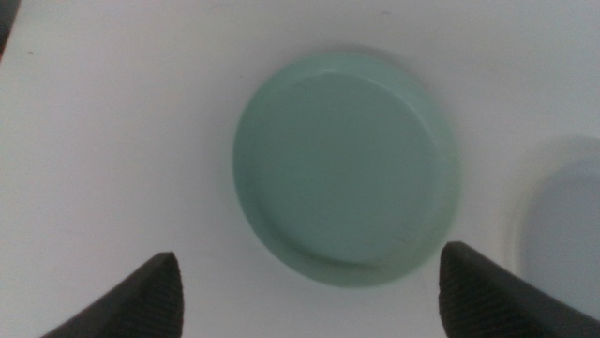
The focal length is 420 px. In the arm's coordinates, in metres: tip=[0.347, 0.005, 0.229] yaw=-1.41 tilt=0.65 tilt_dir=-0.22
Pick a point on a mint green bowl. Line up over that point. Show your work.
Mint green bowl: pixel (347, 162)
Going straight down, the gripper lands at: (233, 275)
Offset right in the picture ≈ 0.093 m
Offset up in the picture ≈ 0.089 m
Picture right, in the arm's axes = (cos(yaw), sin(yaw)) = (cos(-1.41), sin(-1.41)) = (0.160, -0.987)
Picture up, in the arm's axes = (-sin(yaw), cos(yaw)) = (0.987, 0.160)
Move = offset right × picture right + offset up × picture up = 0.093 × (0.160, -0.987) + 0.089 × (0.987, 0.160) = (0.103, -0.078) m
Goal = tip + move = (0.347, 0.005) + (0.103, -0.078) = (0.450, -0.073) m
Distance to move = √(0.103² + (-0.078)²) = 0.129 m
Lined up already (within 0.02 m)? 0.129 ≥ 0.02, so no
